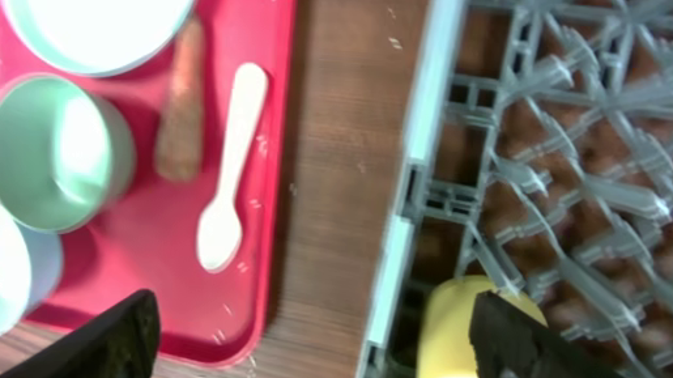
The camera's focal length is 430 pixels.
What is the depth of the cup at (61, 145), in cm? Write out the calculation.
True span ≈ 11.8 cm
Endpoints: (3, 204), (105, 101)
Span in pixels = √((105 - 3)² + (204 - 101)²) = 145 px
Depth = focal length × true span / span in pixels = 430 × 11.8 / 145 = 35.0 cm
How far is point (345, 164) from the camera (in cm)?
31.4
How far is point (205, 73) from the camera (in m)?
0.33
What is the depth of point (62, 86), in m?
0.33
